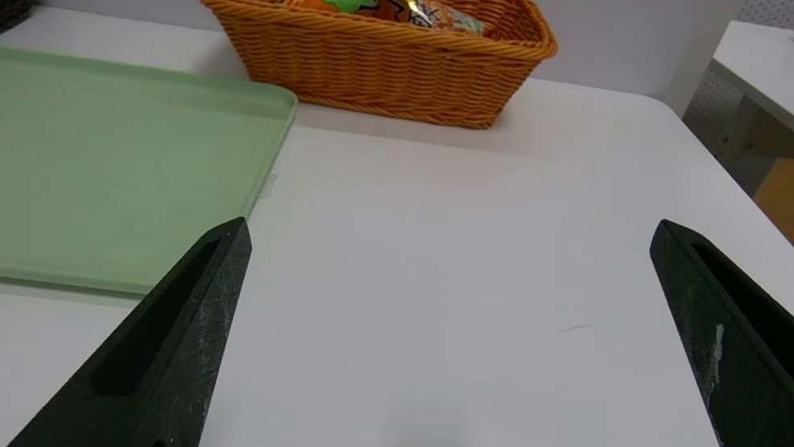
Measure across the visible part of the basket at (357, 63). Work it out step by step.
Real size ≈ 25.2 cm
Opposite edges: (218, 18), (535, 66)
Size in the image = sqrt((535 - 218)^2 + (66 - 18)^2) = 321 px
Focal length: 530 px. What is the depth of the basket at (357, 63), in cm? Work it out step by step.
Distance = focal length * real size / size in the image = 530 * 25.2 / 321 = 41.6 cm
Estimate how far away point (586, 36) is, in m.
0.582
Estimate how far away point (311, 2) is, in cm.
49.3
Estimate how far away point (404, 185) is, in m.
0.389
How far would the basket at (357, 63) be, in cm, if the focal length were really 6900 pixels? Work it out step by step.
Distance = focal length * real size / size in the image = 6900 * 25.2 / 321 = 541.7 cm
